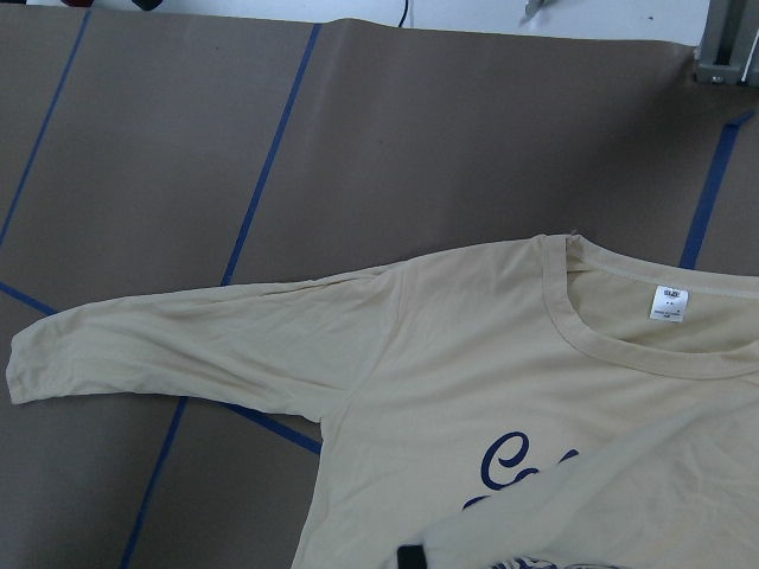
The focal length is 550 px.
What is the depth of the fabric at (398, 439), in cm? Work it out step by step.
Physical span ≈ 22.2 cm
Edge pixels: (373, 268), (413, 534)
Span in the image = sqrt((413 - 373)^2 + (534 - 268)^2) = 269 px
Distance from the camera = focal length * physical span / span in the image = 550 * 22.2 / 269 = 45.4 cm
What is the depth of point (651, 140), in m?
0.42
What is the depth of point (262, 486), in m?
0.50
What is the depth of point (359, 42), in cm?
55.0
